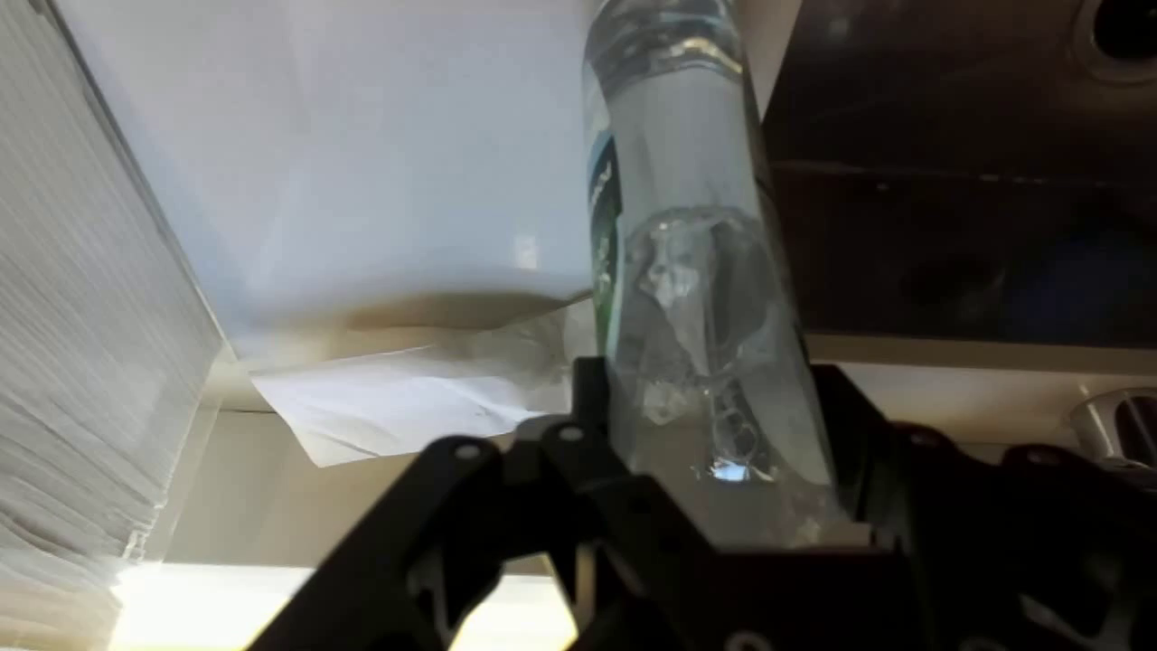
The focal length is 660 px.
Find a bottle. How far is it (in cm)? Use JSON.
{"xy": [717, 426], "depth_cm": 14.2}
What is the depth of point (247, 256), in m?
0.321
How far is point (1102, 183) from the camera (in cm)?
48.9
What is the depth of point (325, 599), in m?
0.083
